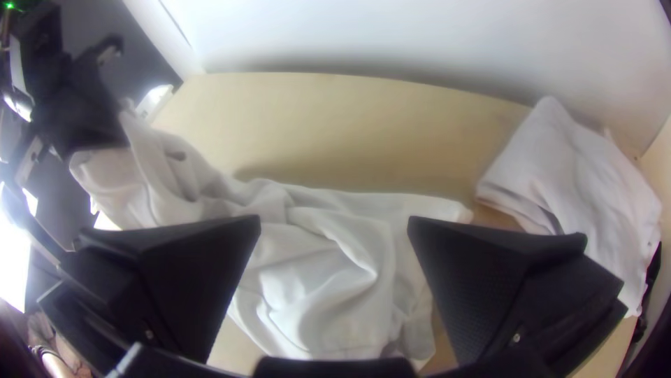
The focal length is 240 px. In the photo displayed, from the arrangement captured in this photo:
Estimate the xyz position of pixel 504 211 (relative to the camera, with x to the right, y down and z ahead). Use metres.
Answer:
(0.174, 0.053, 0.200)

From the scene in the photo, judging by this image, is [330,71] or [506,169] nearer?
[506,169]

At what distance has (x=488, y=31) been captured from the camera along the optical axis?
0.353m

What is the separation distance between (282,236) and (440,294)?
127mm

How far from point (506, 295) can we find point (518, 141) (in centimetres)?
24.1

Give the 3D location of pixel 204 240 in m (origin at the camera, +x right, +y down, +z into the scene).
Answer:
(-0.041, 0.025, 0.064)

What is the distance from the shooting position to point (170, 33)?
3.130 feet

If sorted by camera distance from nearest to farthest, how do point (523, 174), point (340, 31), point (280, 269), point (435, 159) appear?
point (280, 269) → point (523, 174) → point (435, 159) → point (340, 31)

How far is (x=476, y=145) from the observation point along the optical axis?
0.261m

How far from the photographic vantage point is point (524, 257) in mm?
39

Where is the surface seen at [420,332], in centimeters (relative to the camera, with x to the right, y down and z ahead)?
(8.0, 16.3, 17.4)

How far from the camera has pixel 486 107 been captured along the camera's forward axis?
285 millimetres

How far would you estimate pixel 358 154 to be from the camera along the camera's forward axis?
0.306m

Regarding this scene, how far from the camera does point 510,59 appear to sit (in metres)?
0.368

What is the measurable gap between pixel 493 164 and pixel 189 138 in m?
0.561

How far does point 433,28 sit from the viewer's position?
0.416m

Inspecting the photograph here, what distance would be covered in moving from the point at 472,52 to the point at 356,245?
470mm

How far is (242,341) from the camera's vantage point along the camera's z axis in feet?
0.684

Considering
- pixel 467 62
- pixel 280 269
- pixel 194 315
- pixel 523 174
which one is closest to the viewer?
pixel 194 315

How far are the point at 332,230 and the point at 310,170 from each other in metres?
0.152

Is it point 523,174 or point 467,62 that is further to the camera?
point 467,62

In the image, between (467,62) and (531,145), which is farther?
(467,62)

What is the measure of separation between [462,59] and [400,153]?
325 millimetres
